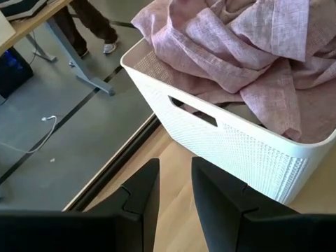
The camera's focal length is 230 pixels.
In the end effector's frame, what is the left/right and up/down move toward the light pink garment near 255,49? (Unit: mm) right by 110; up by 52
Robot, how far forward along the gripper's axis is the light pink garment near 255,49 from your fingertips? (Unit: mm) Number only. 182
